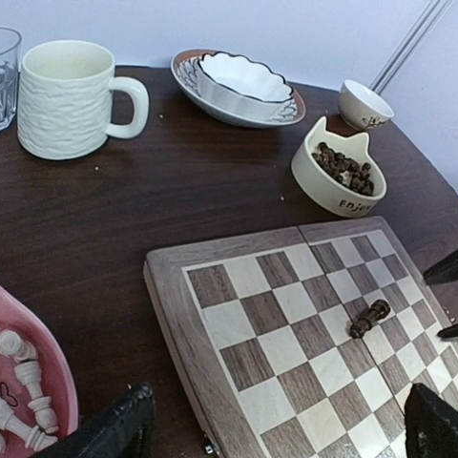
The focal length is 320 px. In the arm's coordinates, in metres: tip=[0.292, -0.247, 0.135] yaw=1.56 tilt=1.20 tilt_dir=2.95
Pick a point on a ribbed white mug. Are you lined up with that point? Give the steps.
Ribbed white mug: at (69, 81)
Where the gripper would land if it went straight down: (200, 437)
Gap right in the image ≈ -0.170 m
Gap up in the image ≈ 0.201 m
Image right, in the arm's axes = (cos(yaw), sin(yaw)) = (cos(1.56), sin(1.56)) = (0.011, 1.000)
Image up, in the arm's axes = (-sin(yaw), cos(yaw)) = (-1.000, 0.011)
Move = gap right · image right + gap up · image up = -0.170 · (0.011, 1.000) + 0.201 · (-1.000, 0.011) = (-0.203, -0.168) m
Goal = tip + move = (0.292, -0.247) + (-0.203, -0.168) = (0.089, -0.415) m
Distance to move = √((-0.203)² + (-0.168)²) = 0.264 m
Lined up (within 0.02 m)? 0.264 ≥ 0.02, so no
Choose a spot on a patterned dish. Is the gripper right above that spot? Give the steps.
Patterned dish: at (185, 67)
Where the gripper would land if it went straight down: (200, 437)
Gap right in the image ≈ -0.107 m
Gap up in the image ≈ 0.403 m
Image right, in the arm's axes = (cos(yaw), sin(yaw)) = (cos(1.56), sin(1.56)) = (0.011, 1.000)
Image up, in the arm's axes = (-sin(yaw), cos(yaw)) = (-1.000, 0.011)
Move = gap right · image right + gap up · image up = -0.107 · (0.011, 1.000) + 0.403 · (-1.000, 0.011) = (-0.404, -0.103) m
Goal = tip + move = (0.292, -0.247) + (-0.404, -0.103) = (-0.112, -0.350) m
Distance to move = √((-0.404)² + (-0.103)²) = 0.417 m
Lined up (within 0.02 m)? 0.417 ≥ 0.02, so no
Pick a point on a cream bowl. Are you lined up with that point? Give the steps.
Cream bowl: at (343, 202)
Where the gripper would land if it went straight down: (200, 437)
Gap right in the image ≈ 0.128 m
Gap up in the image ≈ 0.259 m
Image right, in the arm's axes = (cos(yaw), sin(yaw)) = (cos(1.56), sin(1.56)) = (0.011, 1.000)
Image up, in the arm's axes = (-sin(yaw), cos(yaw)) = (-1.000, 0.011)
Move = gap right · image right + gap up · image up = 0.128 · (0.011, 1.000) + 0.259 · (-1.000, 0.011) = (-0.258, 0.131) m
Goal = tip + move = (0.292, -0.247) + (-0.258, 0.131) = (0.034, -0.116) m
Distance to move = √((-0.258)² + 0.131²) = 0.289 m
Lined up (within 0.02 m)? 0.289 ≥ 0.02, so no
